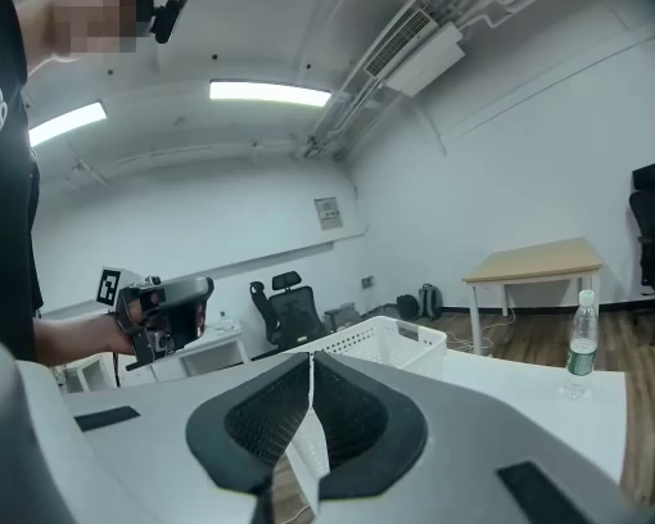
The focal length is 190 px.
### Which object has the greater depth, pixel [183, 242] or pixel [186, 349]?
Pixel [183, 242].

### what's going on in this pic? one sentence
A wrist or gripper camera looks over a white table with a white basket and a bottle on it, with a person holding a device on the left and office chairs and another table behind.

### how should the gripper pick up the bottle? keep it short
Grip it gently around the middle and keep it upright so it doesn't get crushed or tip over.

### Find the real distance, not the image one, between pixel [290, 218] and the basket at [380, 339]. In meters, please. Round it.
2.6 m.

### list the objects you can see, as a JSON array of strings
["white plastic basket", "clear bottle with green label", "white table", "wood-top table", "black office chairs", "backpack", "ceiling lights", "gripper jaws", "person holding a device"]

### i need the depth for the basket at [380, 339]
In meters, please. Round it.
0.6 m.

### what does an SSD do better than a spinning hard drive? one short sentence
An SSD reads and writes data much faster because it has no moving parts.

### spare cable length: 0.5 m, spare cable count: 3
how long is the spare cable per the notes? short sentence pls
The spare cable is 0.5 m long.

